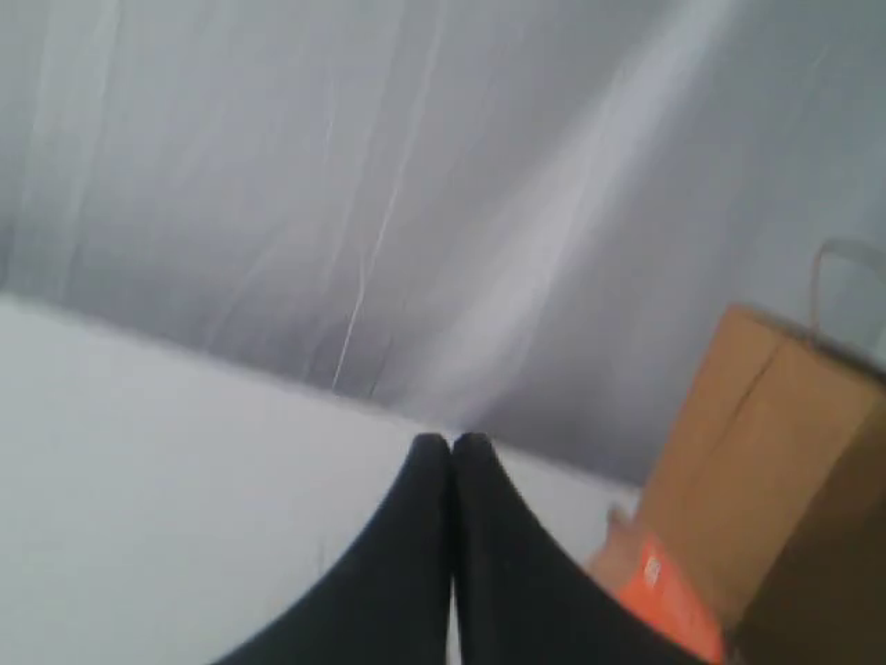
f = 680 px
The TCP must translate sideways to align with the bag @ (782, 473), by 7 in to the right.
Moving straight along its axis, the tool tip reaches the level of the bag @ (782, 473) after 8 in.
